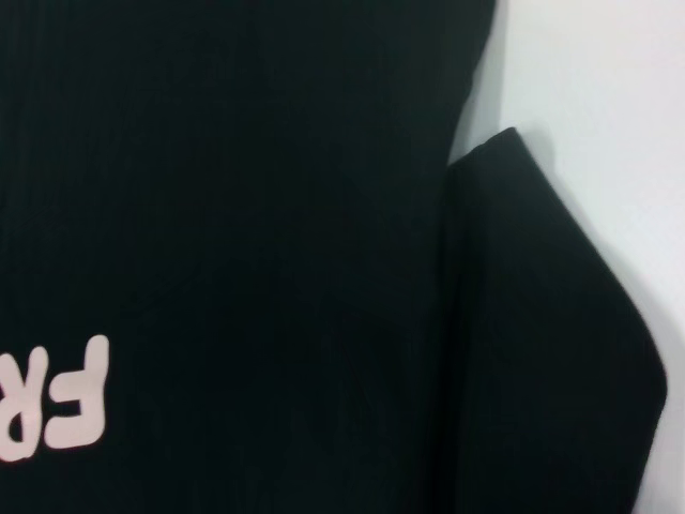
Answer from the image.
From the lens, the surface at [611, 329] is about 20.3 centimeters away.
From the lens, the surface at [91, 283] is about 31.2 centimeters away.
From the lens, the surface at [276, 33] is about 30.9 centimeters away.
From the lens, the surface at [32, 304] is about 32.3 centimeters away.
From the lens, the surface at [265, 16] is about 31.5 centimeters away.
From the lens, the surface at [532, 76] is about 24.5 centimeters away.
